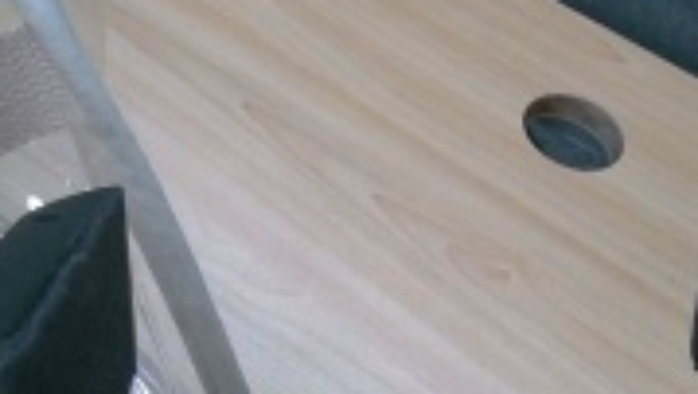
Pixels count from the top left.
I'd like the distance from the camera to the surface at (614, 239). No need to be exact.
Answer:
37 cm
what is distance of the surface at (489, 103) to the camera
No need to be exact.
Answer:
41 cm
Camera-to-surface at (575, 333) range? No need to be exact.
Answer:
34 cm
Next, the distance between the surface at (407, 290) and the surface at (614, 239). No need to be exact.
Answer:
10 cm
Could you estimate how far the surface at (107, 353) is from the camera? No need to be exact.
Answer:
9 cm
